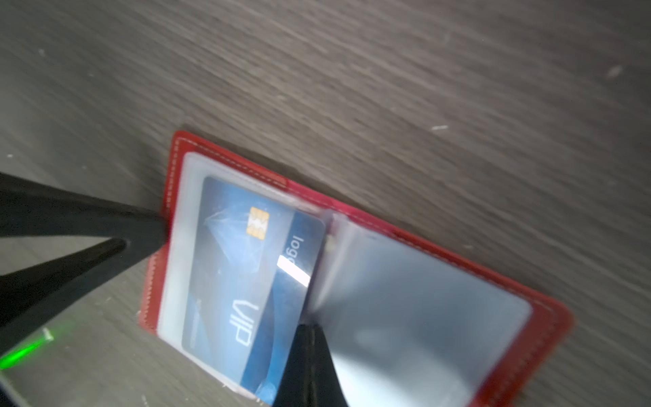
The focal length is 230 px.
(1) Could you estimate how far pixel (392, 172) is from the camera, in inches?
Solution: Roughly 3 inches.
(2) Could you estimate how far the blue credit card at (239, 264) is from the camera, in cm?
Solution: Roughly 10 centimeters.
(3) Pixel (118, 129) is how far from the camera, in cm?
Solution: Roughly 11 centimeters.
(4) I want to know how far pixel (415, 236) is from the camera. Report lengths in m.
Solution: Roughly 0.08 meters.
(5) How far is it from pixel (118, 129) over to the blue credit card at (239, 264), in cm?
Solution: Roughly 9 centimeters.
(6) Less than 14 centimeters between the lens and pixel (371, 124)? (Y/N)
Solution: Y.
